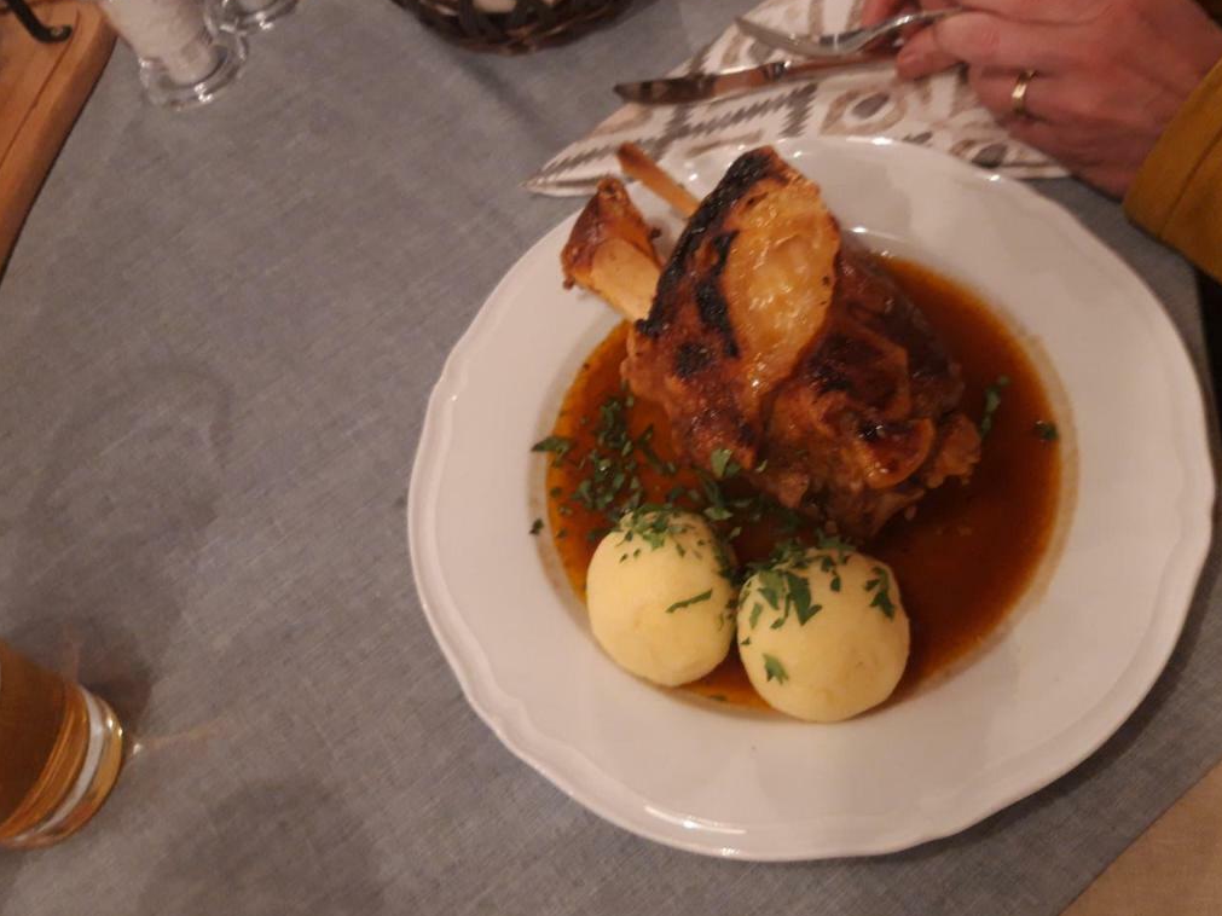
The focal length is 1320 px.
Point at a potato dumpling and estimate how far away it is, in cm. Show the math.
Pixel: (662, 596)
Edges: (644, 509), (679, 684)
Apparent span = sqrt((679 - 644)^2 + (684 - 509)^2) = 178 px
Real span ≈ 6.5 cm
Distance from the camera = focal length * real span / apparent span = 1320 * 6.5 / 178 = 48.2 cm
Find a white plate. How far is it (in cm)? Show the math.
Pixel: (909, 736)
Edges: (450, 655), (1204, 440)
Apparent span = sqrt((1204 - 450)^2 + (655 - 440)^2) = 784 px
Real span ≈ 28.4 cm
Distance from the camera = focal length * real span / apparent span = 1320 * 28.4 / 784 = 47.8 cm
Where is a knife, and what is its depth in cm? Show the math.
Pixel: (737, 80)
Edges: (615, 94), (891, 56)
Apparent span = sqrt((891 - 615)^2 + (94 - 56)^2) = 279 px
Real span ≈ 13.2 cm
Distance from the camera = focal length * real span / apparent span = 1320 * 13.2 / 279 = 62.5 cm
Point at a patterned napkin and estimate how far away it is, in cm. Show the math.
Pixel: (800, 99)
Edges: (526, 183), (1052, 161)
Apparent span = sqrt((1052 - 526)^2 + (183 - 161)^2) = 526 px
Real span ≈ 24.7 cm
Distance from the camera = focal length * real span / apparent span = 1320 * 24.7 / 526 = 62.0 cm
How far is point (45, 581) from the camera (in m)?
0.565
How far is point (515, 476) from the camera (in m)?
0.539
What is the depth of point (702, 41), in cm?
66.0
